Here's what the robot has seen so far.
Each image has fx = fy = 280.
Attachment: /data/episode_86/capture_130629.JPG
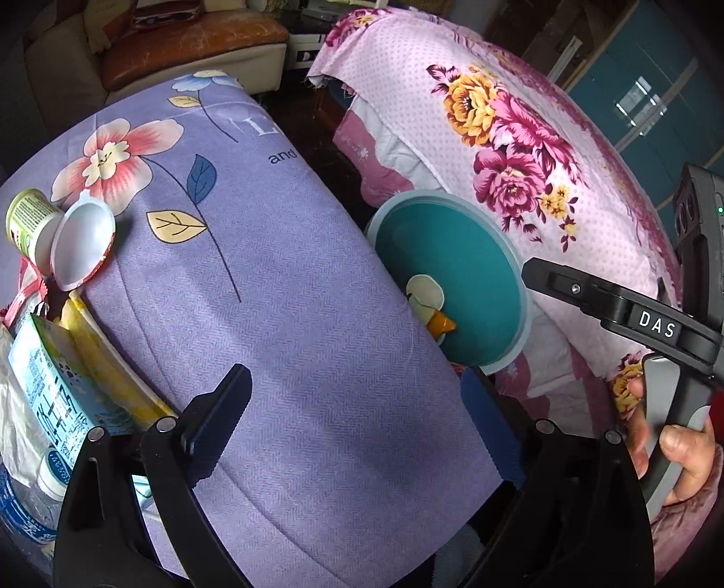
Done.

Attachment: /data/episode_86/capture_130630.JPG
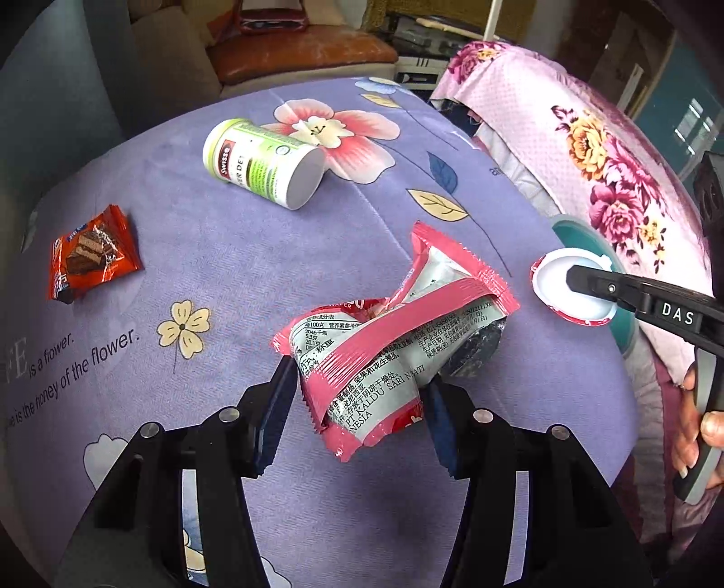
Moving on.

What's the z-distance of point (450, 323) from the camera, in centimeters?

10.5

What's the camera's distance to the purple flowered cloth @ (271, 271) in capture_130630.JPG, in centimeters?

17.9

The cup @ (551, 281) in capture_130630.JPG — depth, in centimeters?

14.6

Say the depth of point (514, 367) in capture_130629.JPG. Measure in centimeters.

51.7

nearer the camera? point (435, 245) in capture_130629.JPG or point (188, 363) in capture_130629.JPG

point (188, 363) in capture_130629.JPG

